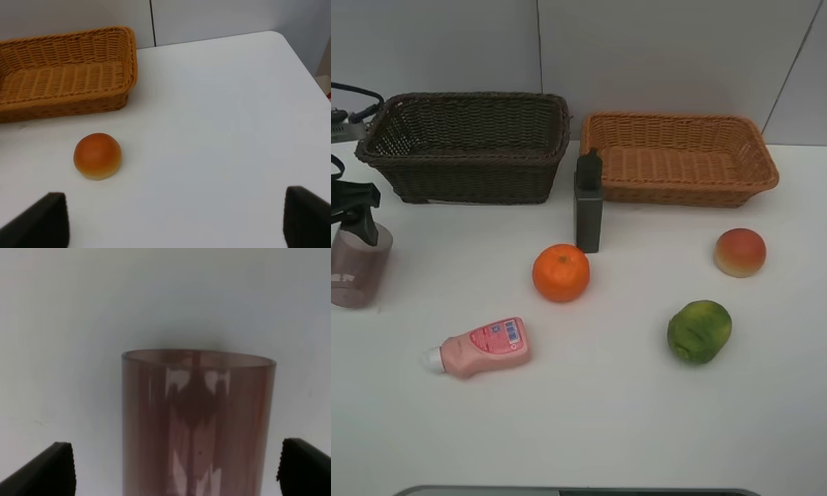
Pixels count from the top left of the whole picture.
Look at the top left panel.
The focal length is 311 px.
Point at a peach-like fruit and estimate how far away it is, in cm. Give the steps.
Position in the image: (98, 156)
Opposite edges: (73, 156), (121, 156)
Size in the image = 121 - 73 = 48 px
Physical size ≈ 6.6 cm
Depth = focal length · physical size / size in the image = 311 · 6.6 / 48 = 42.8 cm
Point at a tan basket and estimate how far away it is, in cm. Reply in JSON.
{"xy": [61, 106], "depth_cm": 50.7}
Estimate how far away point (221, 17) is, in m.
0.627
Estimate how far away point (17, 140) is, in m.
0.514
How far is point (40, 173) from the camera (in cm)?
46.5
